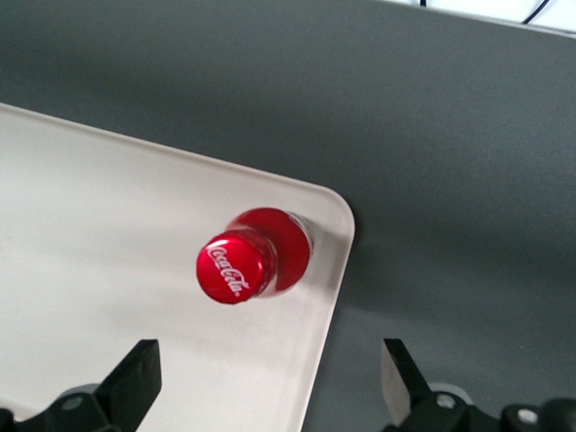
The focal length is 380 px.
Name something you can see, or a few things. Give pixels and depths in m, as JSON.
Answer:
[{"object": "tray", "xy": [91, 275], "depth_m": 0.331}]

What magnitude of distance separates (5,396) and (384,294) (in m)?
0.346

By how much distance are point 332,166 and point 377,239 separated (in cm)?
7.3

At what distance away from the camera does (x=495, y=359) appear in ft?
1.014

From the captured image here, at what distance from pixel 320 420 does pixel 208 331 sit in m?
0.122

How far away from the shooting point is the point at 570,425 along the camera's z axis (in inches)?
3.32

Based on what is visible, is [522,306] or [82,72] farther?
[82,72]

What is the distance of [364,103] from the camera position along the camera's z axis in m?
0.319

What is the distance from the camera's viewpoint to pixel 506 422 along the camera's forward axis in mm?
88

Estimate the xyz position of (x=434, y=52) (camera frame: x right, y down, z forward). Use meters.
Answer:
(0.125, -0.139, 0.316)

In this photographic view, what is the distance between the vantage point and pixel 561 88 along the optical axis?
1.015 feet

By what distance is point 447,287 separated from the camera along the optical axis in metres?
0.313

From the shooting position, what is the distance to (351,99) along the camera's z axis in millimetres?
320

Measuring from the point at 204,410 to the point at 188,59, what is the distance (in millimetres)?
305

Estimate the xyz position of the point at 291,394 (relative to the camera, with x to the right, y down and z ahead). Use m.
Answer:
(0.003, 0.152, 0.318)

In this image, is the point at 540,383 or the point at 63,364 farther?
the point at 63,364

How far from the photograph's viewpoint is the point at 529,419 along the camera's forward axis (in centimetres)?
8.5
